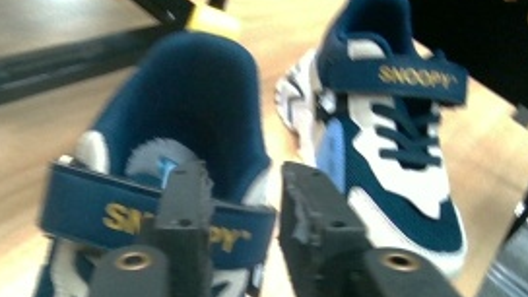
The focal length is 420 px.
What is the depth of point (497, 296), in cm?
124.9
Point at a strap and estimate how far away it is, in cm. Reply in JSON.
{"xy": [404, 76], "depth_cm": 23.4}
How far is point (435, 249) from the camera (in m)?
0.22
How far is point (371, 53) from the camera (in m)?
0.24
